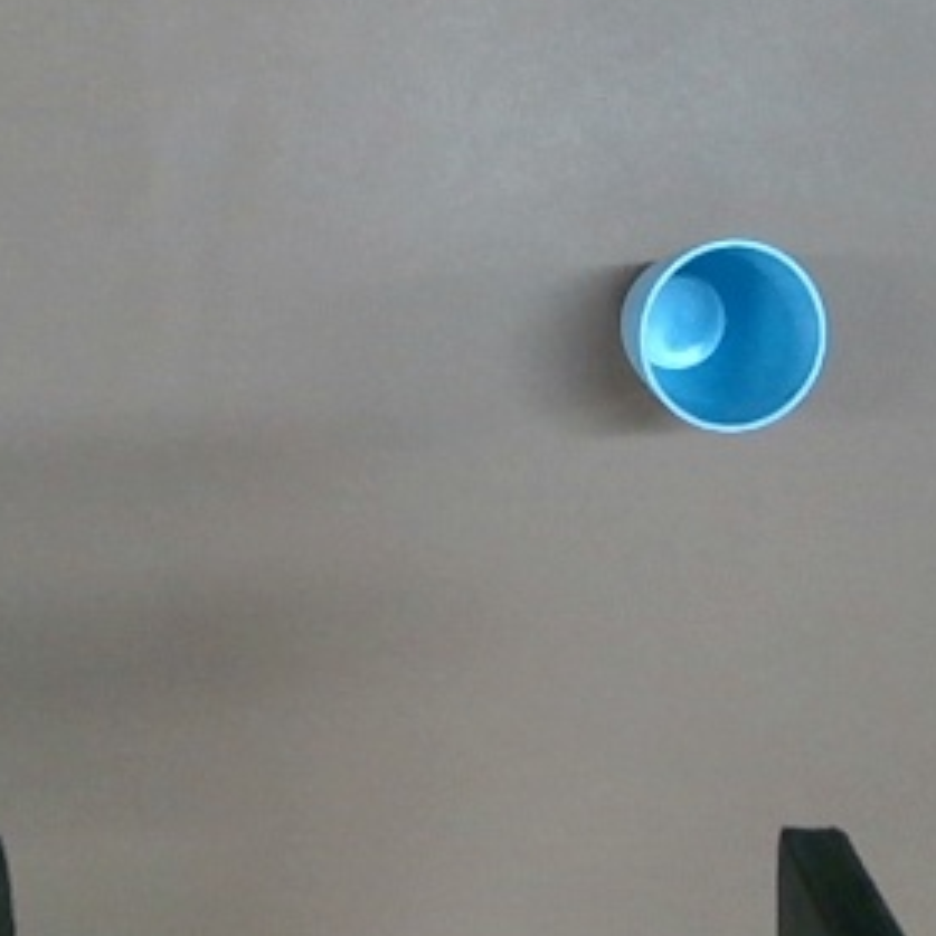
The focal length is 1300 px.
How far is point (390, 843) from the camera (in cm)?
65.8
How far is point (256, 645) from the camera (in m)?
0.641
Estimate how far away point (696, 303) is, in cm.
63.1
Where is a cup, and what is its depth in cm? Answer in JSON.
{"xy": [736, 337], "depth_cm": 62.0}
